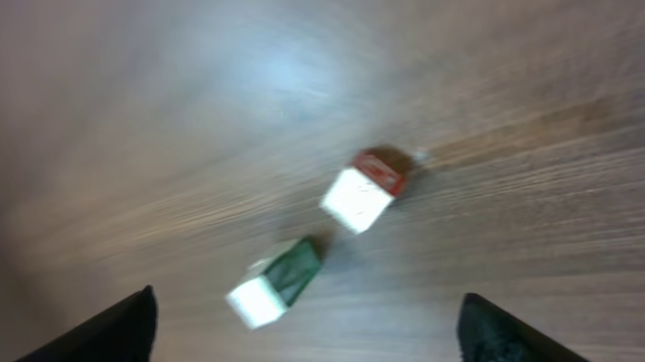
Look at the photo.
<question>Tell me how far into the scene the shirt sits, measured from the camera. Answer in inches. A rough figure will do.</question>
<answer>Not in frame</answer>
